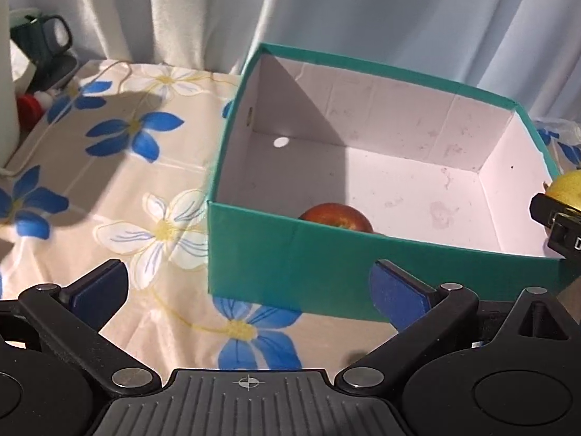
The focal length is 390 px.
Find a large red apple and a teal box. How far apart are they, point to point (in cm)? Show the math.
Large red apple: at (352, 216), depth ≈ 28.6 cm
Teal box: at (445, 164), depth ≈ 41.7 cm
Gap across the image ≈ 15.9 cm
Depth gap = 41.7 - 28.6 = 13.1 cm
Distance = √(gap across the image² + depth gap²) = √(15.9² + 13.1²) = 20.6 cm
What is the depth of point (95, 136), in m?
0.409
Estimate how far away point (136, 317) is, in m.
0.271
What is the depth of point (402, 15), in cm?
44.8
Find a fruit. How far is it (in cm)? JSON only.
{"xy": [580, 195], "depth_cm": 17.9}
